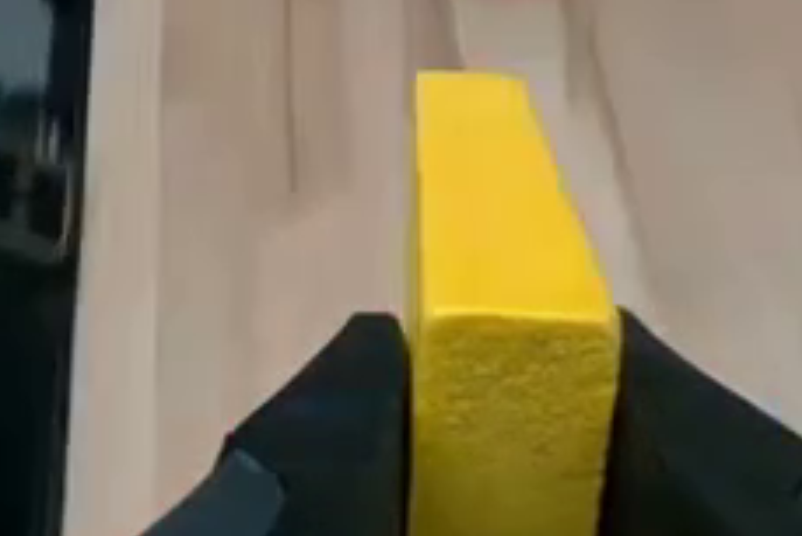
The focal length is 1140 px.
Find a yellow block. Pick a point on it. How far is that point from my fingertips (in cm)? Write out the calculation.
Where the fingertips would meet: pixel (510, 350), depth ≈ 10.9 cm
Yellow block: pixel (516, 324), depth ≈ 8.5 cm
Forward = object depth - fingertip depth = 8.5 - 10.9 = -2.4 cm
Right of the fingertips ≈ -0.2 cm
Down from the fingertips ≈ -0.6 cm
Total distance = √(forward² + right² + down²) = √((-2.4)² + (-0.2)² + (-0.6)²) = 2.5 cm
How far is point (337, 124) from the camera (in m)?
0.405
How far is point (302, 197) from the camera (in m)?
0.400
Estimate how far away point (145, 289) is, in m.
0.430
